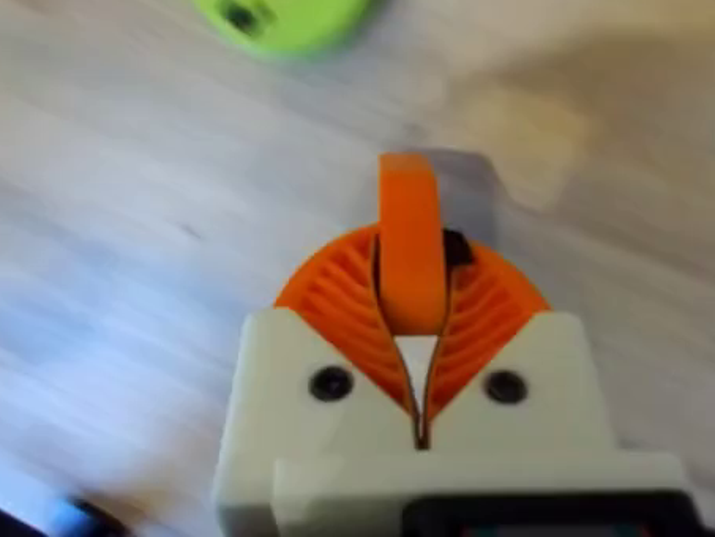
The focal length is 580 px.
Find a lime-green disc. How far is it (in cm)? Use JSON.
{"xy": [292, 16], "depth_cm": 25.2}
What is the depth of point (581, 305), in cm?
27.2
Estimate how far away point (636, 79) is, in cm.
24.7
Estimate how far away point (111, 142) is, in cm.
30.5
